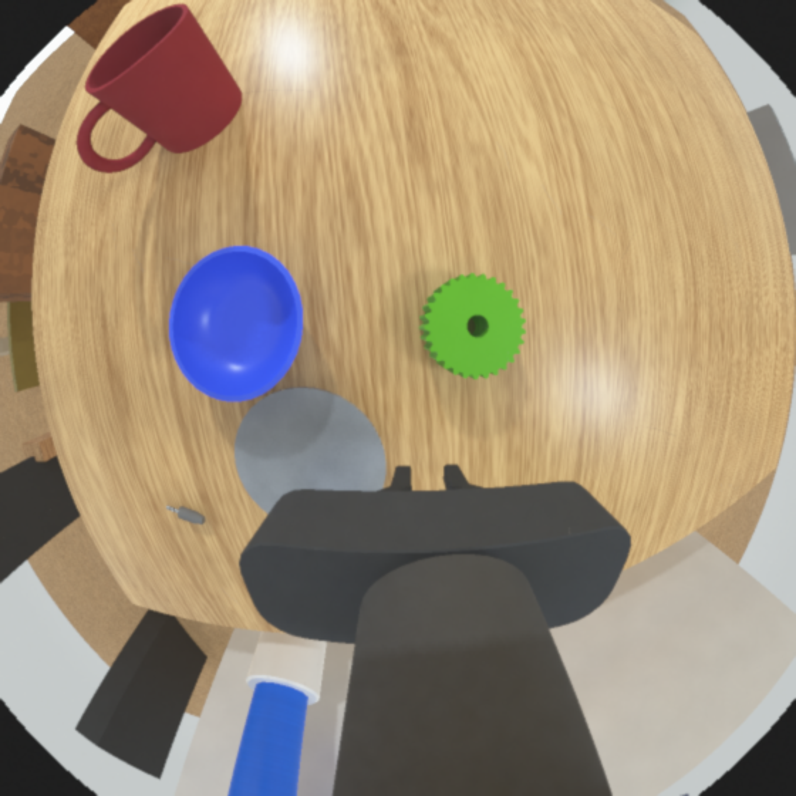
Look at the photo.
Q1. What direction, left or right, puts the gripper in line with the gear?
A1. Right.

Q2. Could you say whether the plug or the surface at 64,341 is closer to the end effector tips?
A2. The plug.

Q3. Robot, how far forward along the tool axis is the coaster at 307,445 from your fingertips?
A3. 0.031 m.

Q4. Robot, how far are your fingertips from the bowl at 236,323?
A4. 0.134 m.

